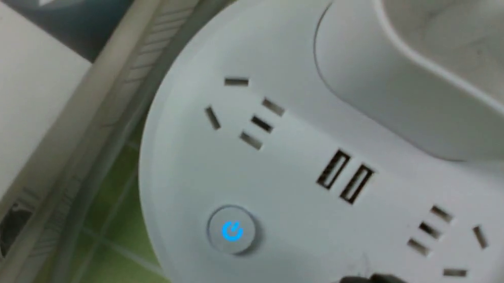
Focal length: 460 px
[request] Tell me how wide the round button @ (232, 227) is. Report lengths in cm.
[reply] 1.5 centimetres
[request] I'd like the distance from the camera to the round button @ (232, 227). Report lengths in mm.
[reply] 147 millimetres
